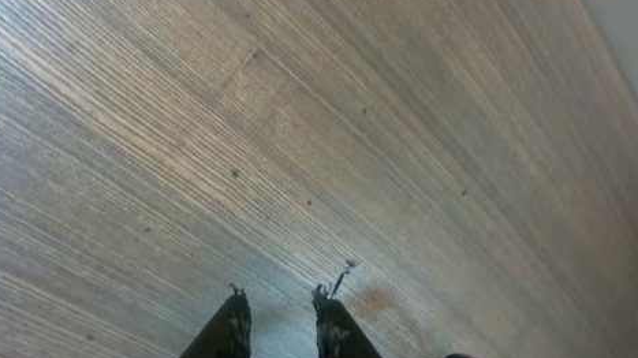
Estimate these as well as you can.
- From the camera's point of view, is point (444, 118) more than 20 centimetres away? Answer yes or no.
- Yes
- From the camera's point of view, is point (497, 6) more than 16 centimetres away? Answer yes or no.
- Yes
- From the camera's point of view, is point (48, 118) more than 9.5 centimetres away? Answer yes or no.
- Yes
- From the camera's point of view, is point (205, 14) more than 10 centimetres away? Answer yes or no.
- Yes
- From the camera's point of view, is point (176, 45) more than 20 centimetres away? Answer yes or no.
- Yes
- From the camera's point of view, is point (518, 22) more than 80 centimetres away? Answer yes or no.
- No
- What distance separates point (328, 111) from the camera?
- The camera is 30.7 centimetres from point (328, 111).
